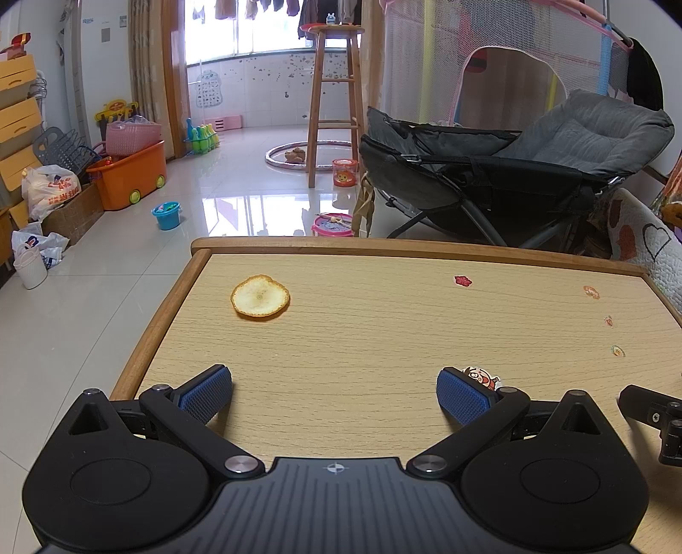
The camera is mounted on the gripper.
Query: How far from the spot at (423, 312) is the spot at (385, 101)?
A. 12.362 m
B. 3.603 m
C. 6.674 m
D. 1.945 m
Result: D. 1.945 m
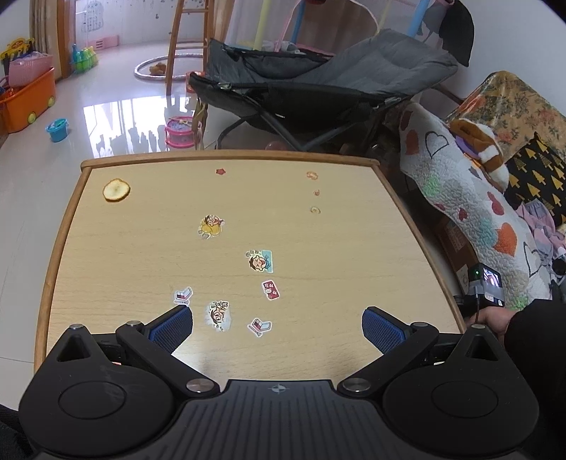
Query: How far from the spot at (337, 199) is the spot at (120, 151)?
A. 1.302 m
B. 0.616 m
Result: A. 1.302 m
